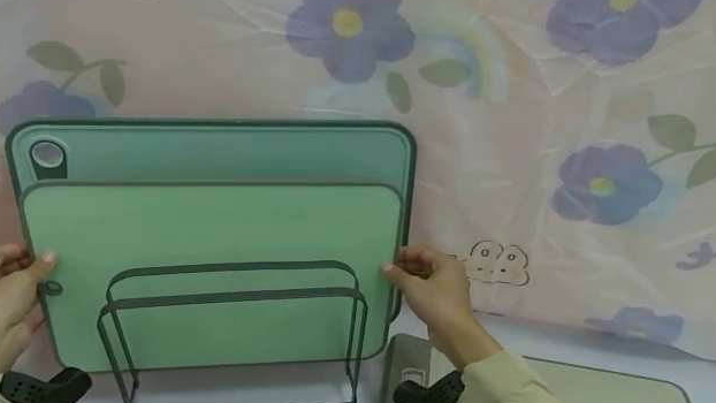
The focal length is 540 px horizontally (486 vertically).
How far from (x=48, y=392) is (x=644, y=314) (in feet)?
2.108

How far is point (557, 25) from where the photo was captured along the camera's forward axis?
460 mm

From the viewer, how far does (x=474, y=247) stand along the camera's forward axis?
25.40 inches

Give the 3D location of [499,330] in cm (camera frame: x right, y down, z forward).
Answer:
(19.7, 20.0, 74.4)

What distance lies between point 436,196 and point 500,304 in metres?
0.230

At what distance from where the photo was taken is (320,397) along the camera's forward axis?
0.585 m

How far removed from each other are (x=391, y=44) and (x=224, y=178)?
0.720 feet

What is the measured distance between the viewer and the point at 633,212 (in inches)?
22.18

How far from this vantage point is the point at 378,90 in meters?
0.538

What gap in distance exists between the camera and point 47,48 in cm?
55.2

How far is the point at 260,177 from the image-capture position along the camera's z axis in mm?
558

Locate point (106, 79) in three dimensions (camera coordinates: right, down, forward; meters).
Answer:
(-0.271, -0.145, 0.579)

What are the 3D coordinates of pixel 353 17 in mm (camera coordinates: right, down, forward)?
(-5, -181, 491)

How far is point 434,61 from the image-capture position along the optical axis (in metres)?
0.508

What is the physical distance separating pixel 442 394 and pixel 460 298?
93 millimetres

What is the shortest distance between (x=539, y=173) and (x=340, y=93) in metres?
0.220

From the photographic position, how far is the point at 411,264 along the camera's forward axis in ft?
1.847
